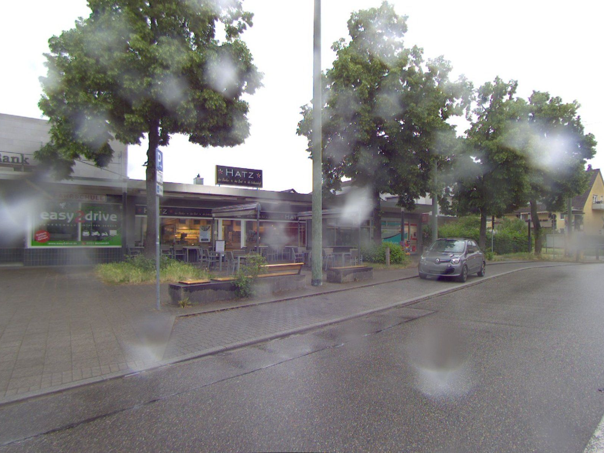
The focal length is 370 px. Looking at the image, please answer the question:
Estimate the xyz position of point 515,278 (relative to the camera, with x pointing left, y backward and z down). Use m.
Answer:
(-7.87, -13.85, 1.82)

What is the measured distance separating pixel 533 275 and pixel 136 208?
18099 mm

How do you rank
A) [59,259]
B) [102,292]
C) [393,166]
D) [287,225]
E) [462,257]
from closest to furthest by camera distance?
1. [102,292]
2. [462,257]
3. [59,259]
4. [393,166]
5. [287,225]

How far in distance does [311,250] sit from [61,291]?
22.5 ft

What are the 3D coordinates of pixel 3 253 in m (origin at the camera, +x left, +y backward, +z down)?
(13.82, -16.90, 1.19)

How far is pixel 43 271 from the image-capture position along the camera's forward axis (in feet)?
44.7

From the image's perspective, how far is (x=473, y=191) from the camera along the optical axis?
957 inches

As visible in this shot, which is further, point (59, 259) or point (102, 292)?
point (59, 259)

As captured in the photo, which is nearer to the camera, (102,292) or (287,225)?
(102,292)

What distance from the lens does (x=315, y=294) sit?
384 inches

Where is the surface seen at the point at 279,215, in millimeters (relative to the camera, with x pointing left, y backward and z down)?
(1442, -23312, -665)

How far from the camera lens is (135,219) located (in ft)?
65.9

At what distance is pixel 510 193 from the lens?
28527 mm

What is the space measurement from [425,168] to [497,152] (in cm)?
519

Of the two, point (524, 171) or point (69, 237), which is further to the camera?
point (524, 171)

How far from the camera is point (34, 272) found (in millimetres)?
13062

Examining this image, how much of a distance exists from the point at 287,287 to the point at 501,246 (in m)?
31.2

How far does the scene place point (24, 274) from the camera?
1262 centimetres

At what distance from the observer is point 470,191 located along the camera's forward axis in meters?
24.9

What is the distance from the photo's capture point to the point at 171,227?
25.2 meters

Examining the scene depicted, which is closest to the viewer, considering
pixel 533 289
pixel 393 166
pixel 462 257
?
pixel 533 289

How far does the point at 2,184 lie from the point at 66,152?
7432mm

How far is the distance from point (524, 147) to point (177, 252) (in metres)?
21.2
